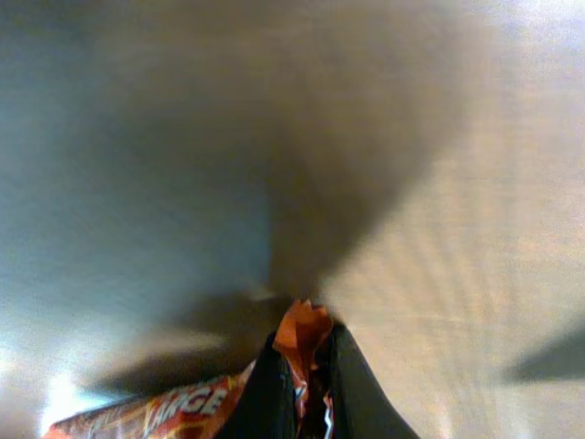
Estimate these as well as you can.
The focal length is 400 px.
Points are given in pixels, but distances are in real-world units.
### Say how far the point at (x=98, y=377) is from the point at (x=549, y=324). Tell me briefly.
Somewhere around 13.8 cm.

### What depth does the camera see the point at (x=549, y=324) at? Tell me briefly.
Approximately 9.0 cm.

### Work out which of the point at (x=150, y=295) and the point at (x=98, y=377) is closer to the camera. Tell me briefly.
The point at (x=150, y=295) is closest.

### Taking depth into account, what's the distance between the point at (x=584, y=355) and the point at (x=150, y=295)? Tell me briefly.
The distance is about 11.2 cm.

